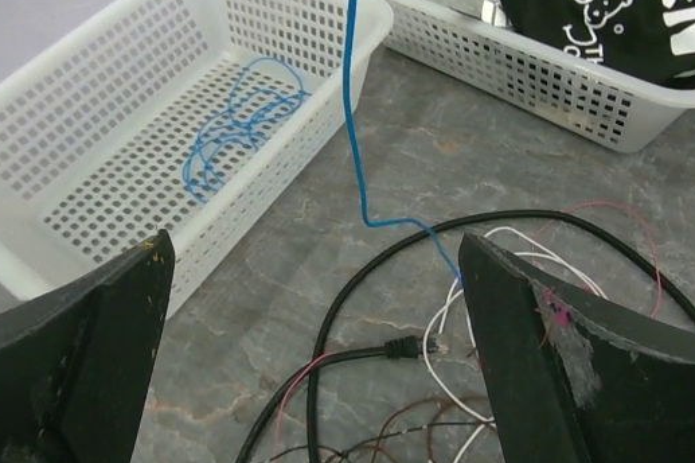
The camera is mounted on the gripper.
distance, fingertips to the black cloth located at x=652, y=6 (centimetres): 36.0
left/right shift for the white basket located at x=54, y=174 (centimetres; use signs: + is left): 25.1
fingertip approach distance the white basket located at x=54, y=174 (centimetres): 24.3
